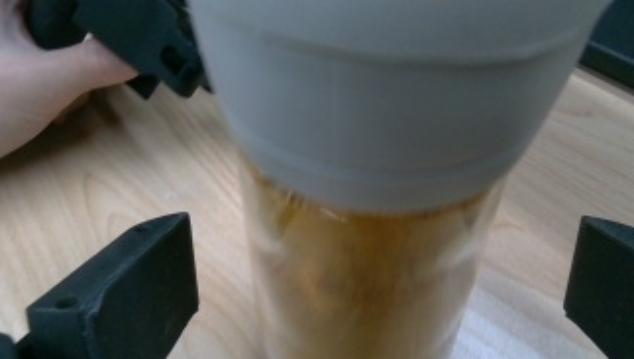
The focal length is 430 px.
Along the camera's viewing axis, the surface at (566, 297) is 9 centimeters out.
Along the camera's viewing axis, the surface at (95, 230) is 19 centimeters out.
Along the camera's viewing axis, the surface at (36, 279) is 17 centimeters out.
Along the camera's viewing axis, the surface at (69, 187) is 20 centimeters out.
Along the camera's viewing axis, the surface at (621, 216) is 18 centimeters out.
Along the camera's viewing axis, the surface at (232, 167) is 21 centimeters out.
